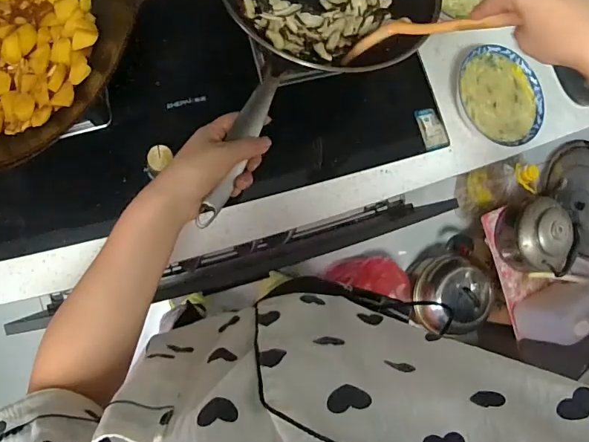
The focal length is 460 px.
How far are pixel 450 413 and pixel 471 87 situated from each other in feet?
1.908

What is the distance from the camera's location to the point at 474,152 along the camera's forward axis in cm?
69.9

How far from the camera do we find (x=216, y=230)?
637mm

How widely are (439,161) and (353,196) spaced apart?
6.25 inches

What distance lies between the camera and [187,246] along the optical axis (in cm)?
62.9

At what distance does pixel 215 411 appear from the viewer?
24.0 centimetres

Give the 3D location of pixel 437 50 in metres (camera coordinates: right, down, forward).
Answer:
(0.246, -0.288, 0.713)

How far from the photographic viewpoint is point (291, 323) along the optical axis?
0.372 metres

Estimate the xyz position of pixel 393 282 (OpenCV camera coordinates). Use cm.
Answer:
(27.0, 17.4, 124.5)

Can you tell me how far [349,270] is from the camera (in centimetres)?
131.1

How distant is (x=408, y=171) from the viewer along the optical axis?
685 mm

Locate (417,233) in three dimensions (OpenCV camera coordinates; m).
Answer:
(0.401, 0.047, 1.460)

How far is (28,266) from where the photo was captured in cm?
56.4

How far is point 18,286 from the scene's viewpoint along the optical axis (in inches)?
22.06

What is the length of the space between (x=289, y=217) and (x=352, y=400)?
1.372 ft
